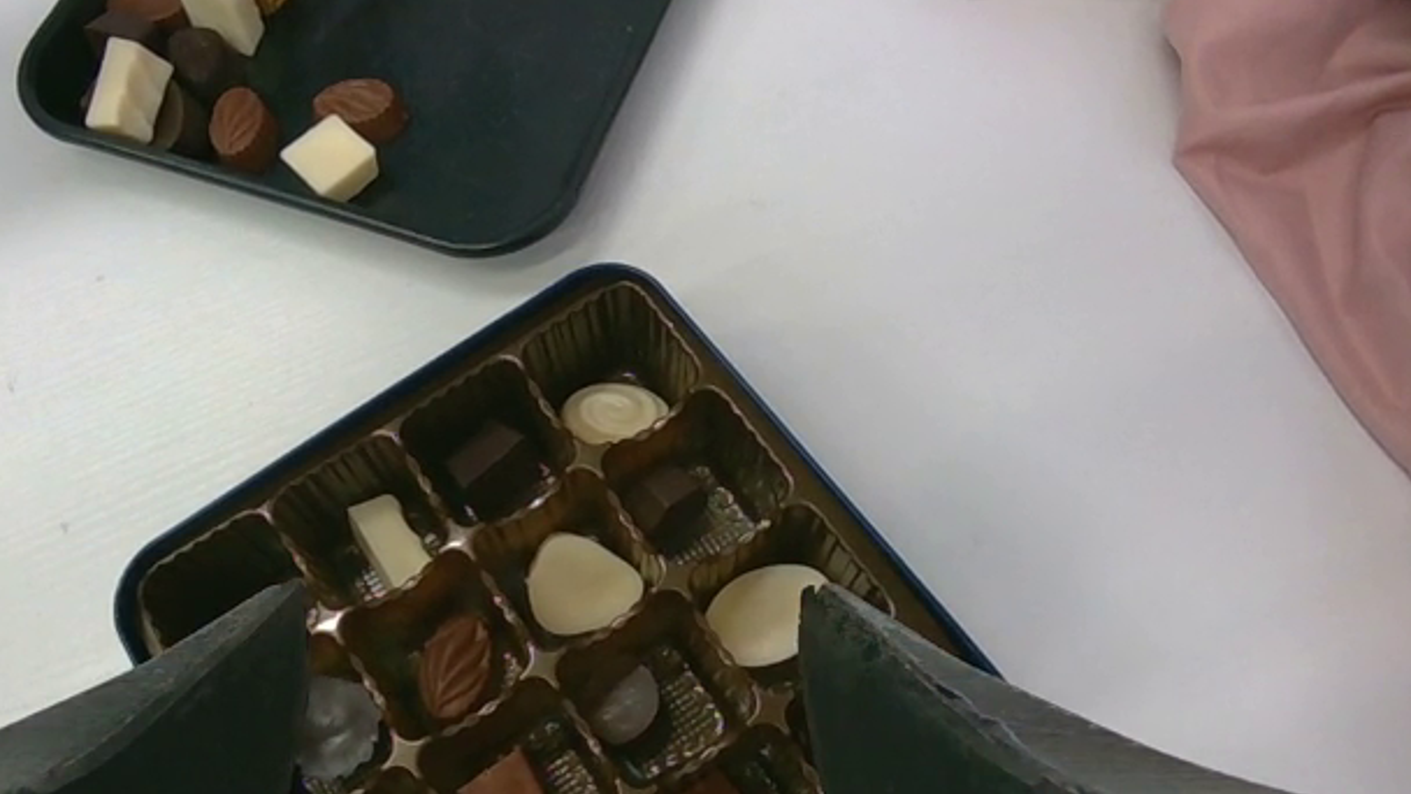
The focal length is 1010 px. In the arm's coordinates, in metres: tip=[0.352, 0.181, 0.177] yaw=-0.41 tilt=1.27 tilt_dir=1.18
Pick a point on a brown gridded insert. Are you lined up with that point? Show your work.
Brown gridded insert: pixel (604, 337)
Spot straight below the gripper: (586, 732)
Error right in the picture ≈ 0.007 m
Error up in the picture ≈ 0.124 m
Picture right, in the arm's axes = (cos(yaw), sin(yaw)) = (cos(-0.41), sin(-0.41)) = (0.917, -0.399)
Picture up, in the arm's axes = (-sin(yaw), cos(yaw)) = (0.399, 0.917)
Move = error right × picture right + error up × picture up = 0.007 × (0.917, -0.399) + 0.124 × (0.399, 0.917) = (0.056, 0.111) m
Target = tip + move = (0.352, 0.181) + (0.056, 0.111) = (0.408, 0.292) m
Length of the move = √(0.056² + 0.111²) = 0.124 m
Lined up (within 0.02 m)? 0.124 ≥ 0.02, so no
